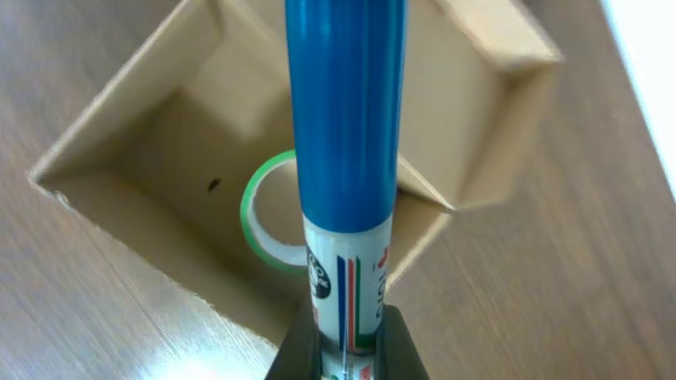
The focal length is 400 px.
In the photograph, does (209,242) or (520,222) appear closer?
(209,242)

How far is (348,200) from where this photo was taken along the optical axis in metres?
0.061

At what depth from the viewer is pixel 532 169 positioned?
1.192ft

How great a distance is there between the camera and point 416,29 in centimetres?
28.1

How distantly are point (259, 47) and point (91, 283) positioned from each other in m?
0.223

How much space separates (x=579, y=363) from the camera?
40.8 centimetres

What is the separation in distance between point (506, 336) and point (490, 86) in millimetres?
242

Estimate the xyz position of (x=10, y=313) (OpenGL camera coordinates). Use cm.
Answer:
(-24.4, -9.2, -30.2)

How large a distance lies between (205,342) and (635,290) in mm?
434

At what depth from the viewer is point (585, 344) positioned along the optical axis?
40.6 cm

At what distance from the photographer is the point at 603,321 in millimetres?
407

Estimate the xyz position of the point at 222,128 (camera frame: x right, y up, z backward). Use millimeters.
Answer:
(-89, 48, -307)

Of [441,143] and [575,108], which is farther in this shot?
[575,108]

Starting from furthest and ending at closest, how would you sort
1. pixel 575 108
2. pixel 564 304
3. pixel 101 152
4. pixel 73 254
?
pixel 564 304 → pixel 575 108 → pixel 73 254 → pixel 101 152

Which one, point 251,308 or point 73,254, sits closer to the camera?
point 251,308

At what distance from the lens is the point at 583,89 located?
0.361 metres

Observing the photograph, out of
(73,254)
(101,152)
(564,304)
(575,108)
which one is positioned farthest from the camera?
(564,304)

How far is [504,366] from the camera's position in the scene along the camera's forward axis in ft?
1.278

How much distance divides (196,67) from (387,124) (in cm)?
27.6

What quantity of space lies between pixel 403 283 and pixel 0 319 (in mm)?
315

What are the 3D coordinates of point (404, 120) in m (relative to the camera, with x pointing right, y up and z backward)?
(0.043, 0.044, -0.250)

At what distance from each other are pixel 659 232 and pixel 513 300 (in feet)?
0.596

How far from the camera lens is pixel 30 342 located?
30.8 cm
